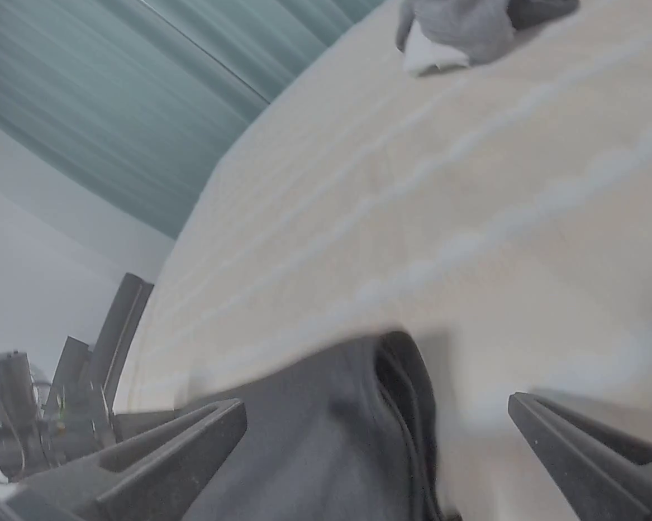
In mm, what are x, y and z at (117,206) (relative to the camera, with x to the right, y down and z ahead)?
(-1770, -439, 2186)

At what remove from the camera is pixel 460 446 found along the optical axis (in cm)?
9.3

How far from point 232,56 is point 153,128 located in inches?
28.65

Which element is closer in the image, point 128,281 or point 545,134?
point 545,134

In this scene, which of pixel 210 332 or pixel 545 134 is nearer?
pixel 545 134

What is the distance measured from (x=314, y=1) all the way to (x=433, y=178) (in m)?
1.384

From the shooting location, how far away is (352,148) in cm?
28.8

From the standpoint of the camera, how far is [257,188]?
1.644 ft

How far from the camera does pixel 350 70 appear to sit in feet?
1.609

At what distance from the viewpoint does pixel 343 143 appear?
314mm

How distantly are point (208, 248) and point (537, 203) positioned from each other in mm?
567

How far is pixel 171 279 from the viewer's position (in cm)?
75.4

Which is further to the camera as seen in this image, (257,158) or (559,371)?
(257,158)

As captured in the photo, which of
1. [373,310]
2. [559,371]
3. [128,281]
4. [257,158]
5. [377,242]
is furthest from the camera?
[128,281]

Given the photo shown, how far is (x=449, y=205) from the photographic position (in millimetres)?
154

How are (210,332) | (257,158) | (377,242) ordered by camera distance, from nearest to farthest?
(377,242) → (210,332) → (257,158)

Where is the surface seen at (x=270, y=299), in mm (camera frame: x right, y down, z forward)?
(-51, 35, 264)

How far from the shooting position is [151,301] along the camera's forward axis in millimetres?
902

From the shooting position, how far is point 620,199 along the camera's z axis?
0.081m

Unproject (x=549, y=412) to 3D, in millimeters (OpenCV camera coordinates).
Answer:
(61, 44, 61)

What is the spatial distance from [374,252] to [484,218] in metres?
0.074

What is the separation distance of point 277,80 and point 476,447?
162.6 cm

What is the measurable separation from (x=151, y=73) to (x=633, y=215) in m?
1.949
